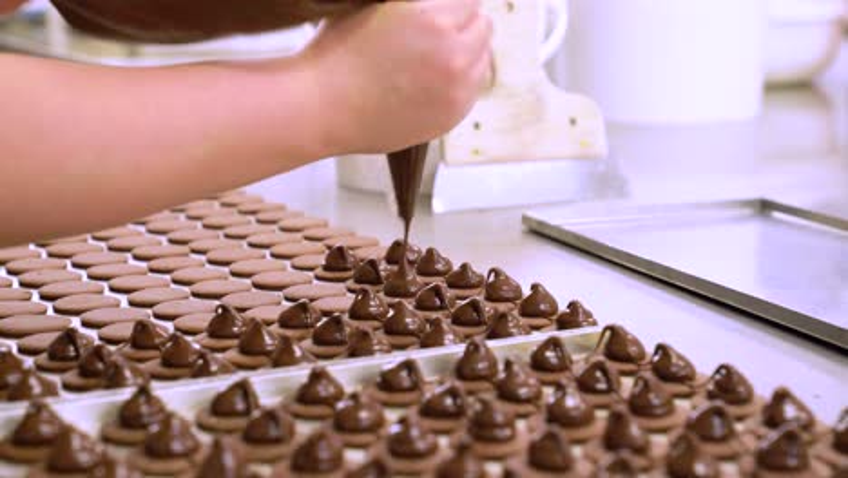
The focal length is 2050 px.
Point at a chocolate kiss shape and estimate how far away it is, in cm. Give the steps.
Pixel: (171, 439)
Opposite edges: (145, 444), (196, 437)
Span in pixels = √((196 - 145)² + (444 - 437)²) = 51 px
Physical span ≈ 2.9 cm
Distance from the camera = focal length · physical span / span in pixels = 2050 · 2.9 / 51 = 116.6 cm
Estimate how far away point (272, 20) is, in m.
1.265
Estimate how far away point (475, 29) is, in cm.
132.1
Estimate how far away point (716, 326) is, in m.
1.493
